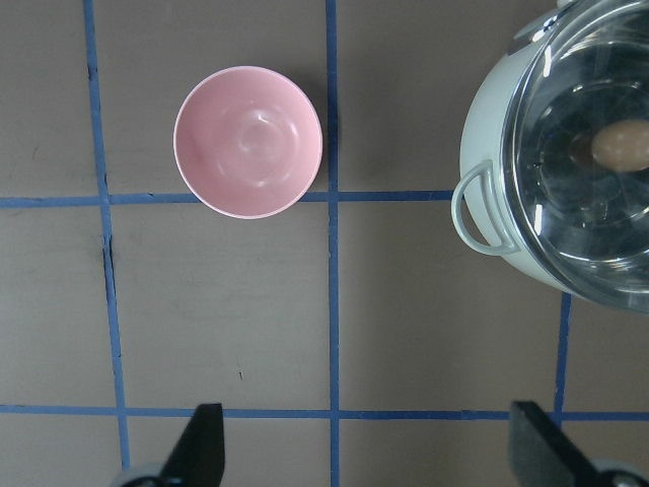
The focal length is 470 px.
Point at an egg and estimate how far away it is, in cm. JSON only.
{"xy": [621, 146], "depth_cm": 38.6}
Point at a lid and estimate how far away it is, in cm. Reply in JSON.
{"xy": [575, 137], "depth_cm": 41.3}
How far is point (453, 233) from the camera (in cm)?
47.7
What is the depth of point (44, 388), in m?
0.528
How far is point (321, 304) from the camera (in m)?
0.496
